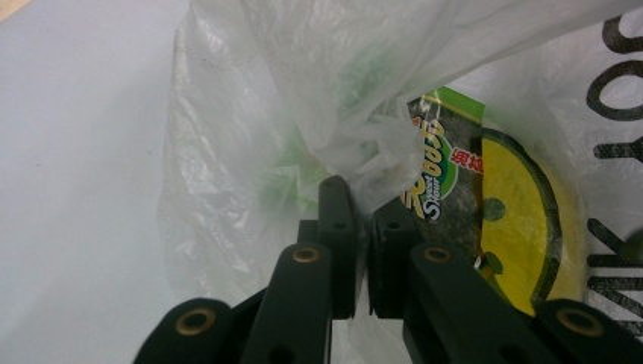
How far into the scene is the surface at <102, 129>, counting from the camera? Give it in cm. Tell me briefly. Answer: It's about 19.2cm away.
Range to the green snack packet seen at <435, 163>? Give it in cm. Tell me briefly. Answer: The depth is 17.5cm.
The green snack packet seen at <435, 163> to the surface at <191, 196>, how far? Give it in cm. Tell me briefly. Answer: It comes to 13.3cm.
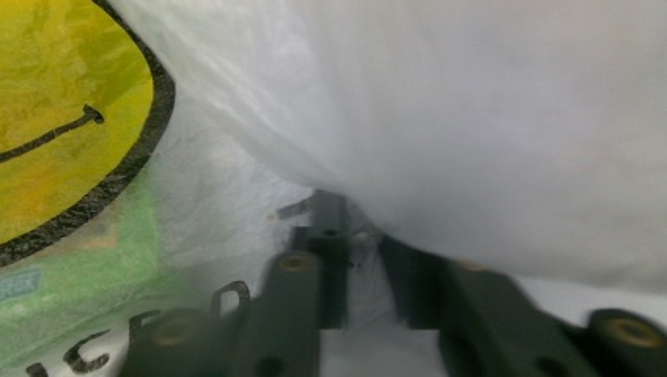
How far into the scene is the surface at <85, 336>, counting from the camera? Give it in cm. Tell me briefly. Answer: It's about 9.4cm away.
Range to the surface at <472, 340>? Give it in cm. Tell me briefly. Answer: The depth is 6.2cm.
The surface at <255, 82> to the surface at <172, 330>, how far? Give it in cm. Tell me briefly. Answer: It comes to 13.0cm.
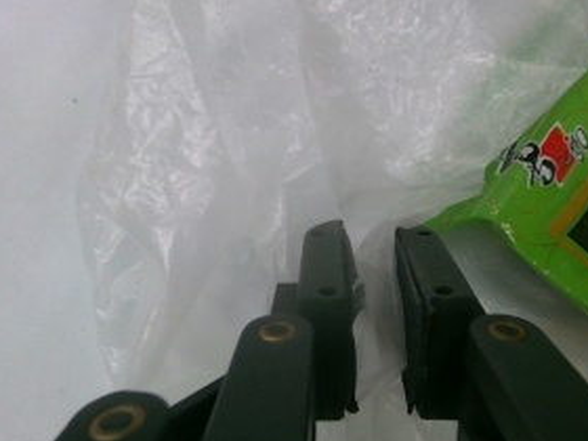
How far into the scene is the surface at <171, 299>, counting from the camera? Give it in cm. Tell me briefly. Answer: It's about 10.9cm away.
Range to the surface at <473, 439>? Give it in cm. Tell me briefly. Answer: The depth is 6.5cm.
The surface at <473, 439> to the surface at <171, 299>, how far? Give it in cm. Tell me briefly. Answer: It comes to 7.2cm.
